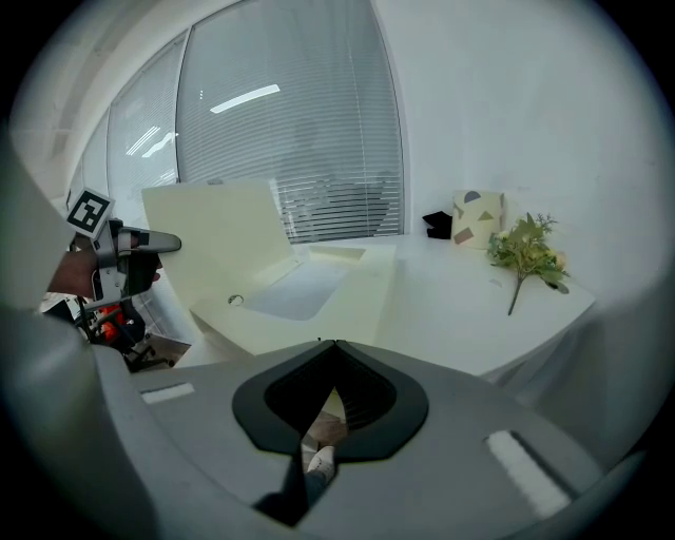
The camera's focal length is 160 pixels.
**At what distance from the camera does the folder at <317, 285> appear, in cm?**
Roughly 29.3 centimetres from the viewpoint.

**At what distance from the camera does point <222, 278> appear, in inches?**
I'd say 8.5 inches.

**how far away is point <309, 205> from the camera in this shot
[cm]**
Approximately 64.2 centimetres.

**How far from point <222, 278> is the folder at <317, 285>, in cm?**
16.4 centimetres

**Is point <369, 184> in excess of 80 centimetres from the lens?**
nope

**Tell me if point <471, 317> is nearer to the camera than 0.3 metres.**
yep

